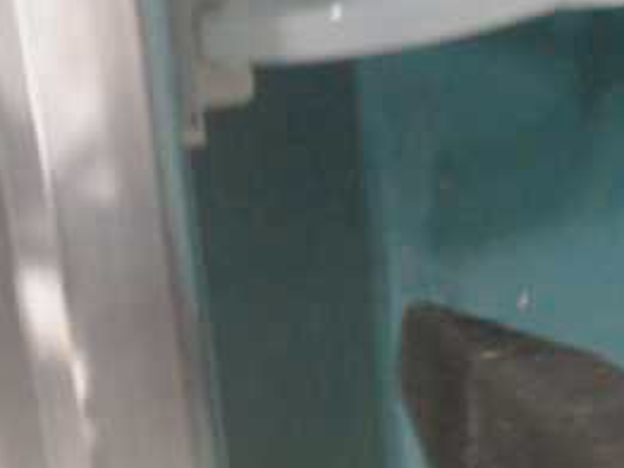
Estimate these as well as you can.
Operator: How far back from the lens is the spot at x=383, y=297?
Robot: 18.3 cm
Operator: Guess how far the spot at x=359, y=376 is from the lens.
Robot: 18.6 cm
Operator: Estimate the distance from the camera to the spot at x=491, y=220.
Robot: 18.2 cm
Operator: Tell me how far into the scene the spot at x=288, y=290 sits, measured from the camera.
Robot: 18.2 cm
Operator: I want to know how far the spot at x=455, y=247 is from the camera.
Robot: 18.2 cm
